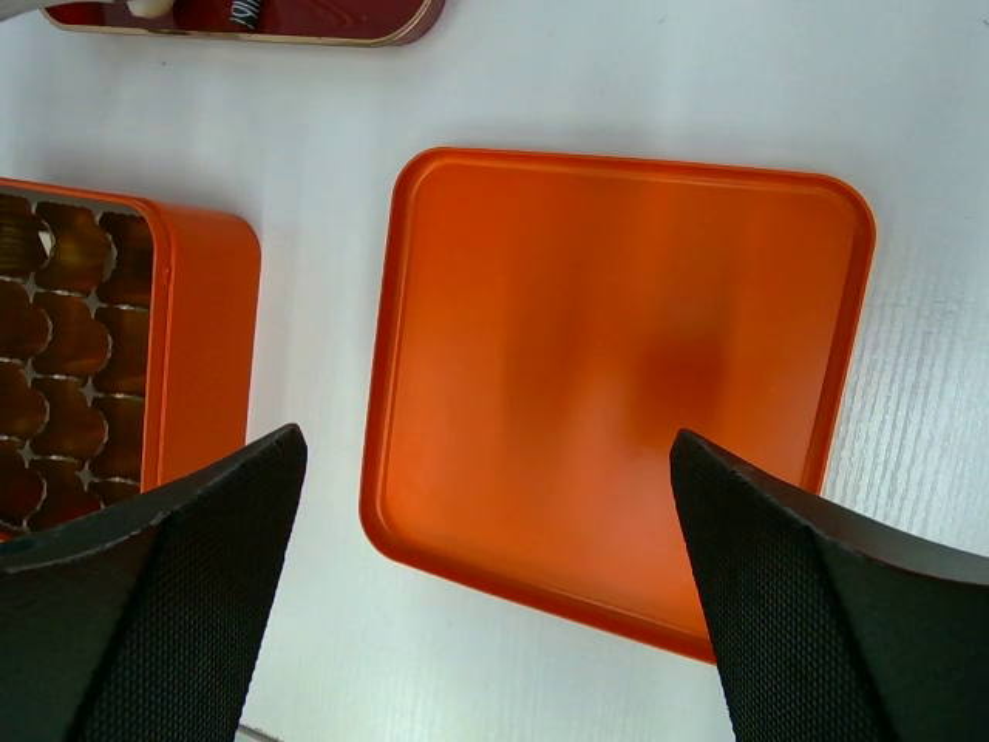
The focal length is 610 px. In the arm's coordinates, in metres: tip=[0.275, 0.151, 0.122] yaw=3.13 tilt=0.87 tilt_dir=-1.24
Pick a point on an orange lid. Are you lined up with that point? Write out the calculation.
Orange lid: at (584, 308)
Going straight down, the gripper lands at: (587, 398)
Error right in the picture ≈ -0.001 m
Error up in the picture ≈ 0.037 m
Picture right, in the arm's axes = (cos(yaw), sin(yaw)) = (cos(3.13), sin(3.13)) = (-1.000, 0.012)
Picture up, in the arm's axes = (-sin(yaw), cos(yaw)) = (-0.012, -1.000)
Move = error right · picture right + error up · picture up = -0.001 · (-1.000, 0.012) + 0.037 · (-0.012, -1.000) = (0.001, -0.037) m
New position = tip + move = (0.275, 0.151) + (0.001, -0.037) = (0.276, 0.114) m
Length of the move = √(0.001² + (-0.037)²) = 0.037 m
Lined up (within 0.02 m)? 0.037 ≥ 0.02, so no
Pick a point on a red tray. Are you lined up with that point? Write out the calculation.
Red tray: at (300, 30)
Going straight down, the gripper lands at: (587, 398)
Error right in the picture ≈ -0.136 m
Error up in the picture ≈ 0.165 m
Picture right, in the arm's axes = (cos(yaw), sin(yaw)) = (cos(3.13), sin(3.13)) = (-1.000, 0.012)
Picture up, in the arm's axes = (-sin(yaw), cos(yaw)) = (-0.012, -1.000)
Move = error right · picture right + error up · picture up = -0.136 · (-1.000, 0.012) + 0.165 · (-0.012, -1.000) = (0.134, -0.167) m
New position = tip + move = (0.275, 0.151) + (0.134, -0.167) = (0.409, -0.016) m
Length of the move = √(0.134² + (-0.167)²) = 0.214 m
Lined up (within 0.02 m)? 0.214 ≥ 0.02, so no
